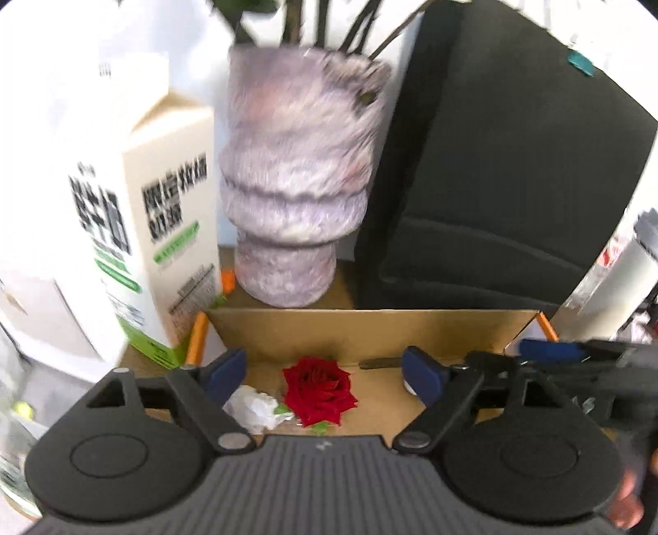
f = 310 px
Question: Find a black paper bag and give the pixel. Not visible? Then just say 'N/A'.
Answer: (494,185)

Question: From the camera, how far is the red rose? Don't use digits. Not visible? Then just say 'N/A'.
Answer: twenty-two centimetres

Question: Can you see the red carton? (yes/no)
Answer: no

Question: How much extra distance from the camera does the milk carton at pixel (156,231) have compared with the point at (540,379)? Don't use digits. Not visible? Then just say 'N/A'.
Answer: seven centimetres

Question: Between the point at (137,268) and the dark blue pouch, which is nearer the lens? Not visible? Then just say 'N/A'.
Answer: N/A

